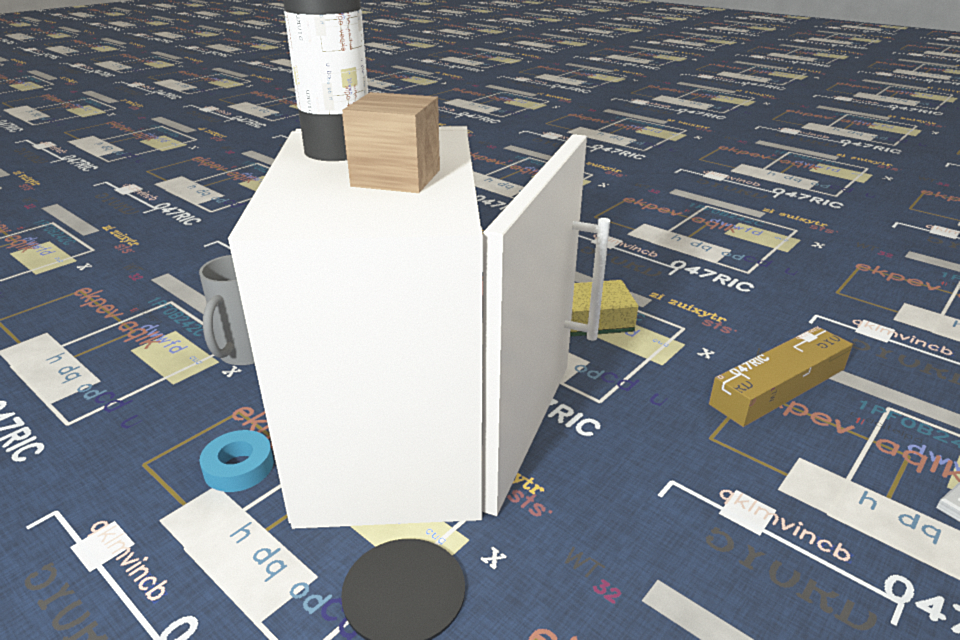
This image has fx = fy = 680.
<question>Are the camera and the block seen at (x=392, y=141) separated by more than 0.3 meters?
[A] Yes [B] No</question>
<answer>A</answer>
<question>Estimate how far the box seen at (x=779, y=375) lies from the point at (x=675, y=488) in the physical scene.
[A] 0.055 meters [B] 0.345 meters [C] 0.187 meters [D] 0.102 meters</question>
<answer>C</answer>
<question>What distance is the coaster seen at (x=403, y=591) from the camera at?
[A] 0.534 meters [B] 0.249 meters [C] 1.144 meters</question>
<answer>A</answer>
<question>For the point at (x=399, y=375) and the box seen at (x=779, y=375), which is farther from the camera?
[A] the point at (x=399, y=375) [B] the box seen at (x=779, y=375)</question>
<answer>B</answer>
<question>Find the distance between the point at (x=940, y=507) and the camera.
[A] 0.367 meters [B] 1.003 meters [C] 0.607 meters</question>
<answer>C</answer>
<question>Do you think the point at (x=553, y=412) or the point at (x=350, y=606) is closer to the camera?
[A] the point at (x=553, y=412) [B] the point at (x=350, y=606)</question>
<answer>B</answer>
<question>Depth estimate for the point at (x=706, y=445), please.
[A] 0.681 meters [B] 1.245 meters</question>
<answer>A</answer>
